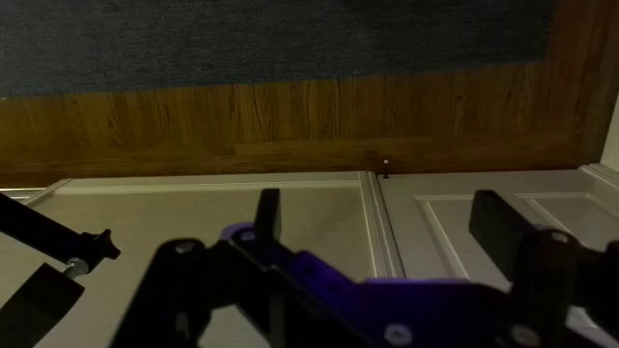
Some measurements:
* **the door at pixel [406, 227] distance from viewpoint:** 1.09 metres
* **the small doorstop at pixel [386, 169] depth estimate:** 1.47 metres
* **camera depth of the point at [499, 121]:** 1.40 metres
